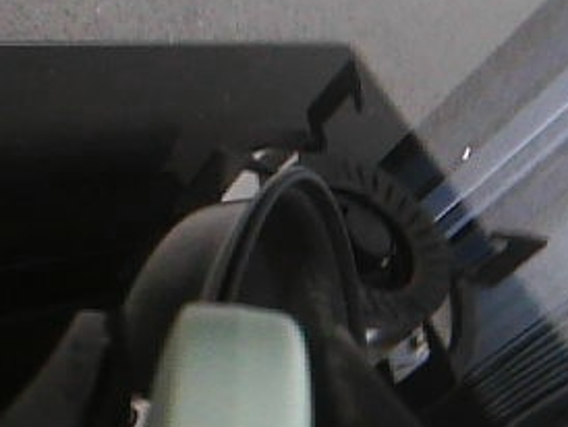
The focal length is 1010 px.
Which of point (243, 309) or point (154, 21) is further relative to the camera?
point (154, 21)

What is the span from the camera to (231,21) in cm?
68.0

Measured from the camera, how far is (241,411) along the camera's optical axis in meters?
0.096

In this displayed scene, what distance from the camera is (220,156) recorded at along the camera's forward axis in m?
0.486

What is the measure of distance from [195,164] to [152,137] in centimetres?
2.9

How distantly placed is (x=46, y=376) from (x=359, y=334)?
150 mm

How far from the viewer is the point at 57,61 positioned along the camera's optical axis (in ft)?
1.825

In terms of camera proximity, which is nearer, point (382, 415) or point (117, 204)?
point (382, 415)

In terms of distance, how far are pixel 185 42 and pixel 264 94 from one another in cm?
6.0

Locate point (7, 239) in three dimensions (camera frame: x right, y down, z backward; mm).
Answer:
(-125, 12, -454)

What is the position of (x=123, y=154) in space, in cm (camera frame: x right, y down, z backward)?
(-8.6, -3.2, -54.0)

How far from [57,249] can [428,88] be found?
0.387 m

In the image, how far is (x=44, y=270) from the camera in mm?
454

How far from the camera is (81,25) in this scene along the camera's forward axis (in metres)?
0.591

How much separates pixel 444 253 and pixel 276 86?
16.2cm

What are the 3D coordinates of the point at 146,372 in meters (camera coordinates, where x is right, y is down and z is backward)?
(-0.021, 0.025, -0.158)

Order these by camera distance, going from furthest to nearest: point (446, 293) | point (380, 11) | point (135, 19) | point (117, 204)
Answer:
point (380, 11), point (135, 19), point (446, 293), point (117, 204)

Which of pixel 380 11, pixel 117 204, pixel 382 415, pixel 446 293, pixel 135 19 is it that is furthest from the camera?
pixel 380 11

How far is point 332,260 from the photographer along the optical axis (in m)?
0.219

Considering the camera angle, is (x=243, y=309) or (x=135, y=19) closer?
(x=243, y=309)

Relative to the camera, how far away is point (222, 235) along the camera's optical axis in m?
0.180

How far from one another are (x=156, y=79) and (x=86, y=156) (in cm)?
9.3

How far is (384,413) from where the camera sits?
100mm
